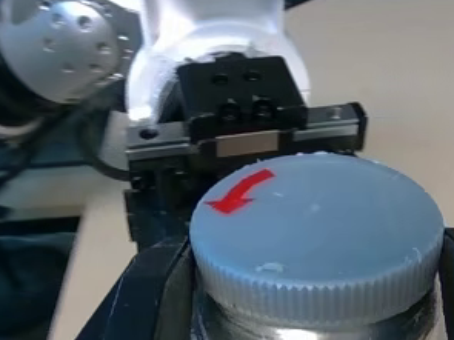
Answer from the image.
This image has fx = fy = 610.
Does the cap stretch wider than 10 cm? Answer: no
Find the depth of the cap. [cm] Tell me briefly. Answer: 11.7 cm, roughly.
